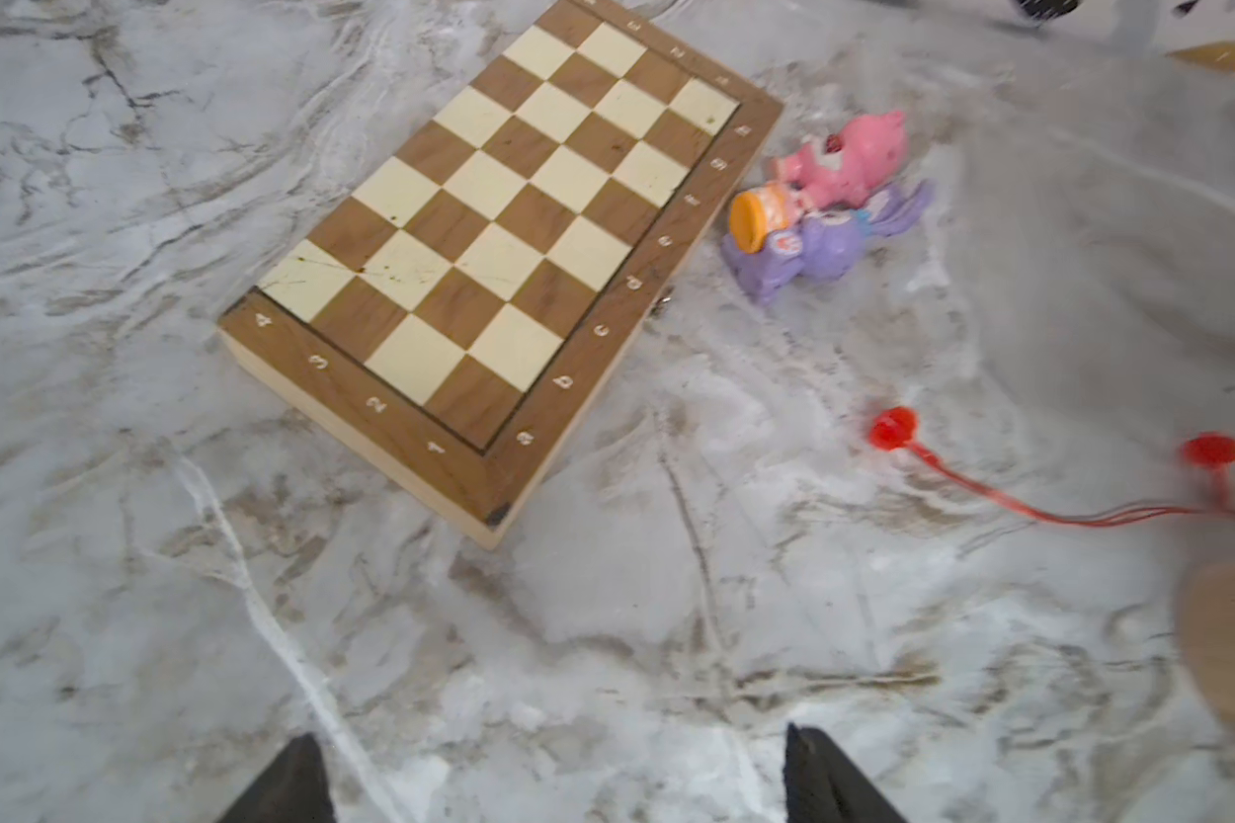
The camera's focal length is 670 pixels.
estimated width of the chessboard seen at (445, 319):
4.8 in
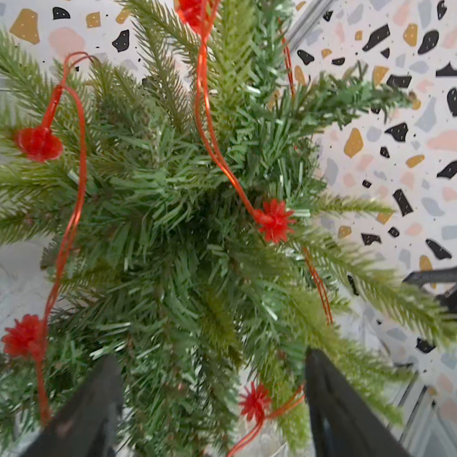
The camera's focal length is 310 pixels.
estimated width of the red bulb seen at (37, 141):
0.6 in
